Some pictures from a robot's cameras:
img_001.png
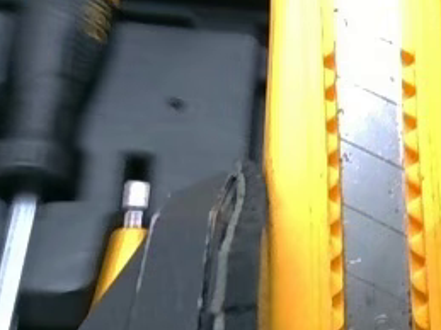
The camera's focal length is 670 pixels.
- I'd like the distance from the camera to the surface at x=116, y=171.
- Approximately 0.183 meters.
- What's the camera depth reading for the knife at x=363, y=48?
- About 0.100 meters from the camera.
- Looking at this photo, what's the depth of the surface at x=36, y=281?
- It's about 0.159 meters away.
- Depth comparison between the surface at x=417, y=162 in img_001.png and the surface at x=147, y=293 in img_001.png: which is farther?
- The surface at x=417, y=162 in img_001.png sits farther back.
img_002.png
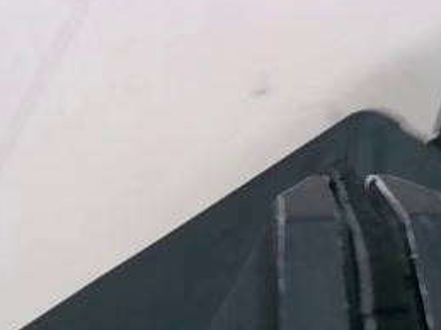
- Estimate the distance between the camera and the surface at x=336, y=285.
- Somewhere near 0.063 meters.
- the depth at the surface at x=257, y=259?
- About 0.071 meters from the camera.
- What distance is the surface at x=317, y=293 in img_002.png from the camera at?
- The camera is 0.063 meters from the surface at x=317, y=293 in img_002.png.
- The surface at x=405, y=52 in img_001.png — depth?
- Somewhere near 0.098 meters.
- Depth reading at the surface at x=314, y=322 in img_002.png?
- 0.060 meters, roughly.
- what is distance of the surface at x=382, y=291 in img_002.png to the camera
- Estimated at 0.063 meters.
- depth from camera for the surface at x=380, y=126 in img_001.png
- Looks like 0.094 meters.
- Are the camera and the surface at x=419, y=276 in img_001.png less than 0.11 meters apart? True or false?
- True
